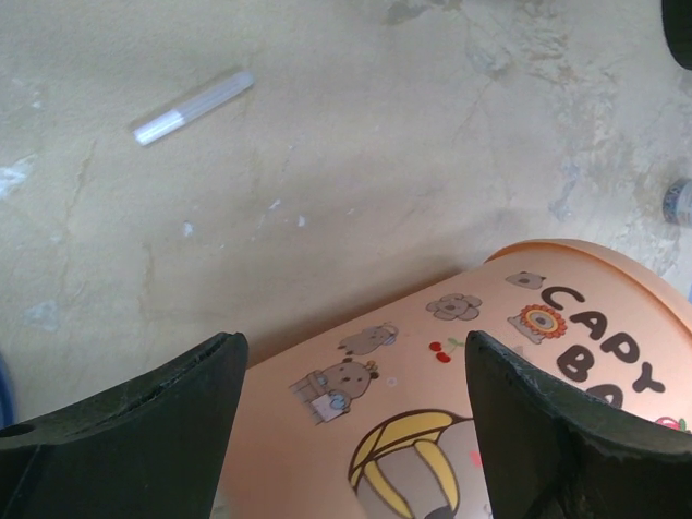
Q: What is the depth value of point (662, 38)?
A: About 45.0 cm
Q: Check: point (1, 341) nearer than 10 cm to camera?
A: No
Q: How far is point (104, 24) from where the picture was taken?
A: About 23.2 cm
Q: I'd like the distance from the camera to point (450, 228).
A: About 37.8 cm
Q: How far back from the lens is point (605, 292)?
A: About 24.7 cm
